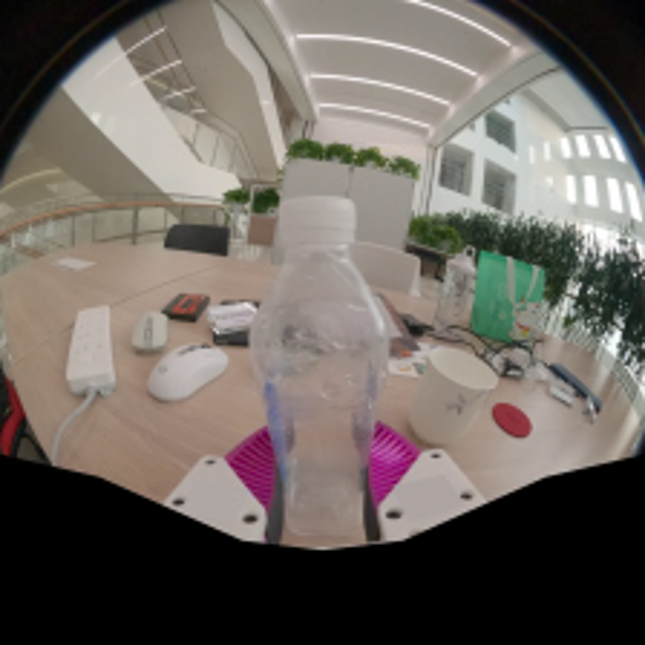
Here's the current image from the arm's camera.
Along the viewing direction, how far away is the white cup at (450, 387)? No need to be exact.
0.2 m

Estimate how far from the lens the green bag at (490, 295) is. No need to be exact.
0.6 m

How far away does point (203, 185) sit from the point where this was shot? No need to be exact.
3.9 m

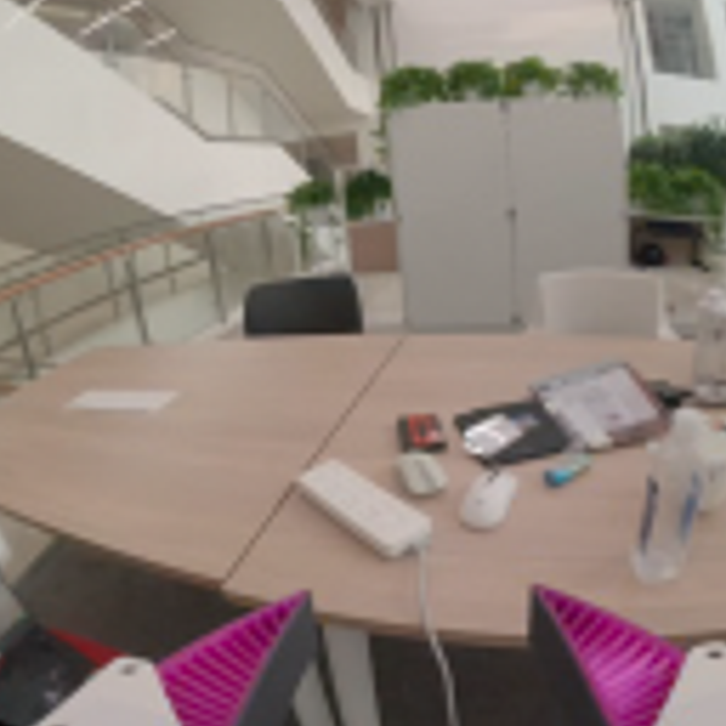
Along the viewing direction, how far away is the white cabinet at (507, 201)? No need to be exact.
3.1 m

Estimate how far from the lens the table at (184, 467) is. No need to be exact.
0.9 m

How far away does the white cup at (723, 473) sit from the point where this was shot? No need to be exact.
0.5 m

